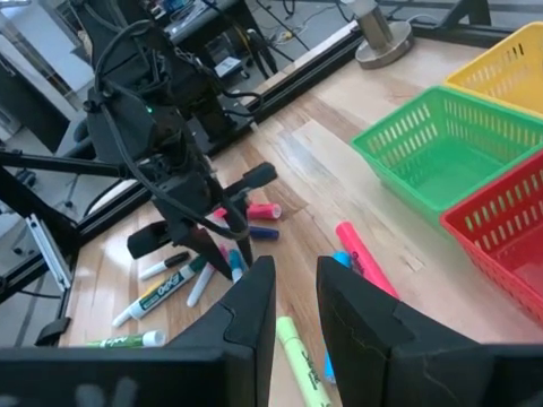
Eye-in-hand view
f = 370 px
Based on the image, should the gripper go right or left to line up with the red basket at (534,226)?

Right

In comparison to the marker at (164,288), how is the red basket at (534,226) placed relative to the camera: closer or farther?

Closer

quick one: in the image, would the marker at (164,288) go down or up to get to the red basket at (534,226)?

Up

Quick one: is the marker at (164,288) right or left of the gripper in the frame?

Left

